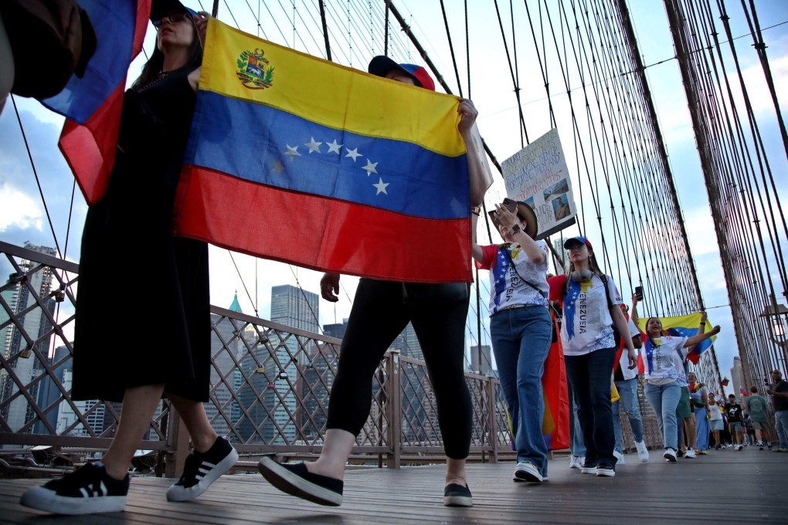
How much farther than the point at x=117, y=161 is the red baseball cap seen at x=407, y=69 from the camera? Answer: 0.83 metres
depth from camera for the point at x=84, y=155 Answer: 2.33 metres
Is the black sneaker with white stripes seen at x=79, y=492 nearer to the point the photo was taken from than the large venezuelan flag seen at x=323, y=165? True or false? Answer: true
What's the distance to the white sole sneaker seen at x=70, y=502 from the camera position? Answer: 2.08 metres
